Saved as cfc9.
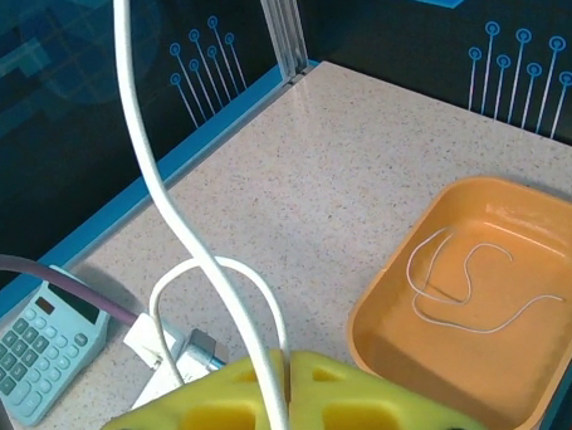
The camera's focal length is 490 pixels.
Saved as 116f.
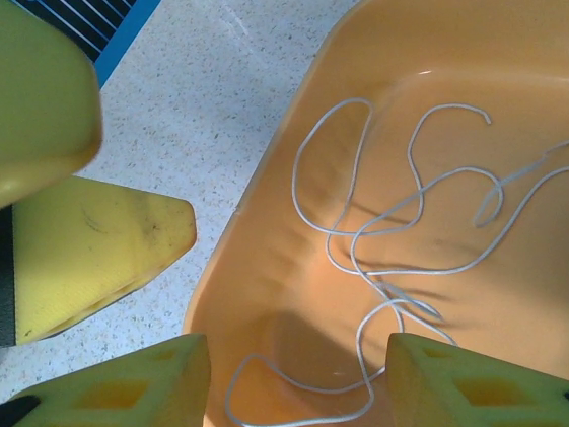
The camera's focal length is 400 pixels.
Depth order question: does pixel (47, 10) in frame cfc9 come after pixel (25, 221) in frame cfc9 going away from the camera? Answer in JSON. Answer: {"value": false}
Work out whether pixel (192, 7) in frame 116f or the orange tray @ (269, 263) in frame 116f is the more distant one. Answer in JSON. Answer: {"value": "pixel (192, 7) in frame 116f"}
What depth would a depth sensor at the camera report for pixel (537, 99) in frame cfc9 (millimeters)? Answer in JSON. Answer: {"value_mm": 582}
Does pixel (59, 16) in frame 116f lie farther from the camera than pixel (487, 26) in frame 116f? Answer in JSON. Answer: {"value": true}
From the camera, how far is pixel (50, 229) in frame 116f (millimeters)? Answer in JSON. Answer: {"value_mm": 119}
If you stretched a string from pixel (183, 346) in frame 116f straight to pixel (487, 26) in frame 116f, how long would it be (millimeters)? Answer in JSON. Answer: {"value_mm": 215}
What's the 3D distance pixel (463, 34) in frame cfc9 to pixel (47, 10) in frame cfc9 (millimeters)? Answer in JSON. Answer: {"value_mm": 488}
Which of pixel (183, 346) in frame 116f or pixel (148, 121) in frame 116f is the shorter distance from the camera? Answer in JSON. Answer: {"value": "pixel (183, 346) in frame 116f"}
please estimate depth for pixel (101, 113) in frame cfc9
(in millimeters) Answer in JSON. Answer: {"value_mm": 642}
